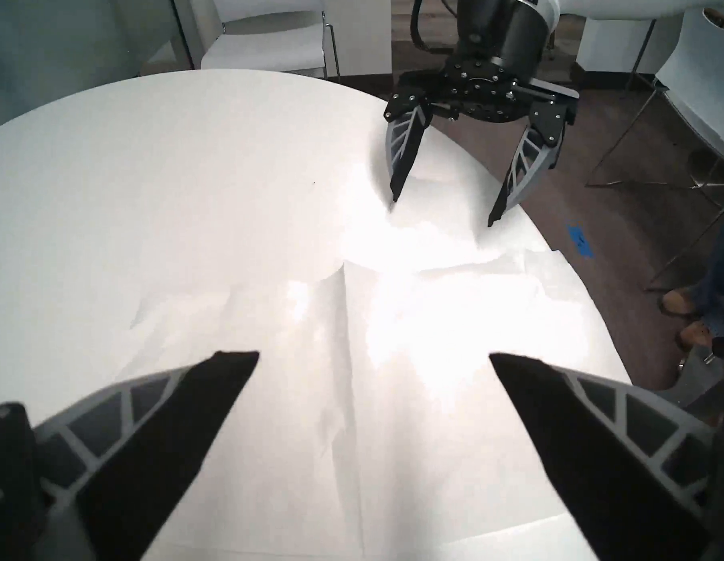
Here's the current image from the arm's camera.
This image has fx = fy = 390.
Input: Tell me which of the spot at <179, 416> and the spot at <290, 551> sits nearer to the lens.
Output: The spot at <179, 416>.
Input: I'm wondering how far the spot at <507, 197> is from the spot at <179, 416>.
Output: Approximately 24.8 centimeters.
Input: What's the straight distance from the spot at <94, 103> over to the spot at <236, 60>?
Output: Approximately 99.4 centimeters.
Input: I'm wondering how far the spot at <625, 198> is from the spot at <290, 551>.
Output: Approximately 166.7 centimeters.
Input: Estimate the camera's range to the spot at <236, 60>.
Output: Approximately 133.3 centimeters.
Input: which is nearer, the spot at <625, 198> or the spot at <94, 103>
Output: The spot at <94, 103>.
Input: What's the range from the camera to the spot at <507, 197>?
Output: Approximately 26.6 centimeters.
